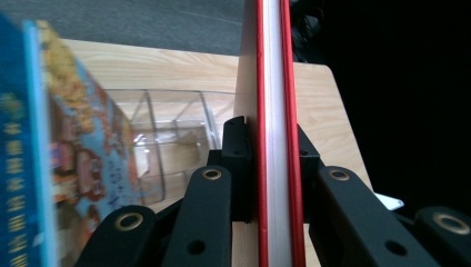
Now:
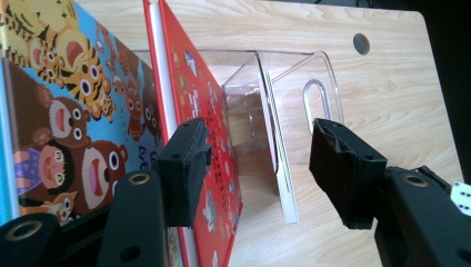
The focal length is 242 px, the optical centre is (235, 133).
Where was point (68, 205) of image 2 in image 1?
[75, 183]
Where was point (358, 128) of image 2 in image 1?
hidden
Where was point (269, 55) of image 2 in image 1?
[211, 94]
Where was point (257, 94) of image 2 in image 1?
[203, 127]
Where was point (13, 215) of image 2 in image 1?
[49, 180]
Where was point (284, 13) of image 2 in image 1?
[224, 64]
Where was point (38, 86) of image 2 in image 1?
[60, 107]
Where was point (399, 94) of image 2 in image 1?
[318, 126]
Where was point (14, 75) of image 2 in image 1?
[51, 99]
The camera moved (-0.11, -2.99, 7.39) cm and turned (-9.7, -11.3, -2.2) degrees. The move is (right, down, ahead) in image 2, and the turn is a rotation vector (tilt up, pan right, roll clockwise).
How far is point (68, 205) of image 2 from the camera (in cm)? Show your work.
Match in image 1: (75, 183)
Lens distortion: small
With the camera's turn undone = (75, 183) rotated by (9.7, 11.3, 2.2) degrees = (138, 134)
Shift in y = 134 − 205 = -71 px
Pixels from centre = 134 − 133 = 1 px
Depth = (focal length × move down − pixels from centre × move ahead) ÷ shift = (242 × (-2.99) − 1 × 7.39) ÷ (-71) = (-723.58 − 7.39) ÷ (-71) = -730.97 ÷ (-71) = 10.3 cm
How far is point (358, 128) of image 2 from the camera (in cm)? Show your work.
Match in image 1: hidden, so can't triangulate
Depth ≈ 48.8 cm
